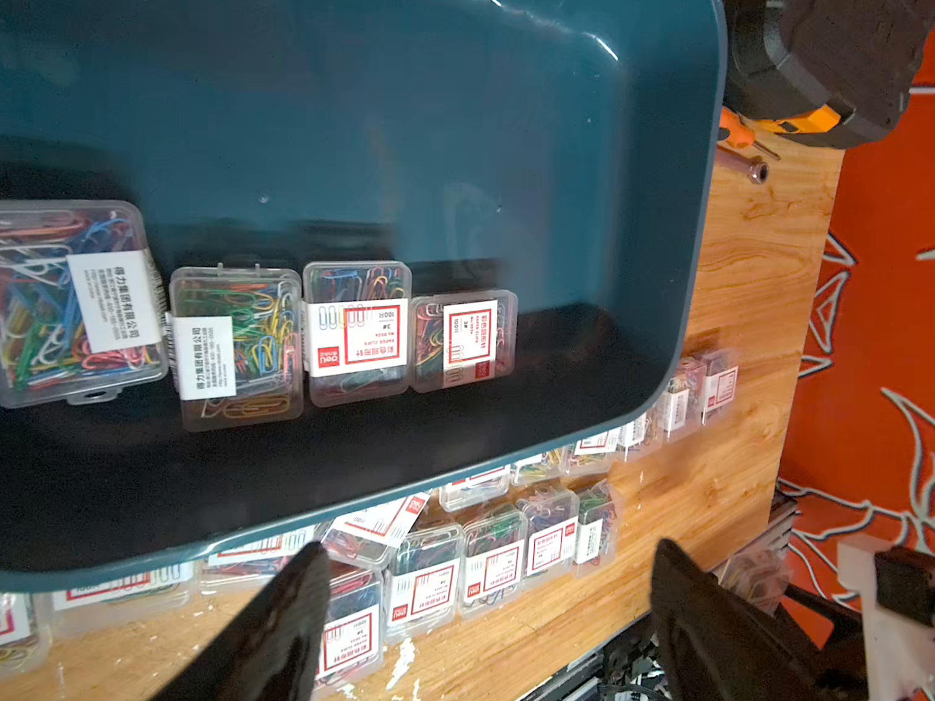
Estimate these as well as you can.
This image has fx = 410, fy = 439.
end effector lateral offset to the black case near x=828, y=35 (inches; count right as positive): +9.5
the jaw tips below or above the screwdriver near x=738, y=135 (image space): below
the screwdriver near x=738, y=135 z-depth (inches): 13.7
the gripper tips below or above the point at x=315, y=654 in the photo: above
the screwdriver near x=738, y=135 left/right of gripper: right
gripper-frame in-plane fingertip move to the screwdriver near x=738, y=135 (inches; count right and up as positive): [+8.2, +2.7]
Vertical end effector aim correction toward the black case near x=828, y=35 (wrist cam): up
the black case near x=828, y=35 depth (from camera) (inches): 11.5
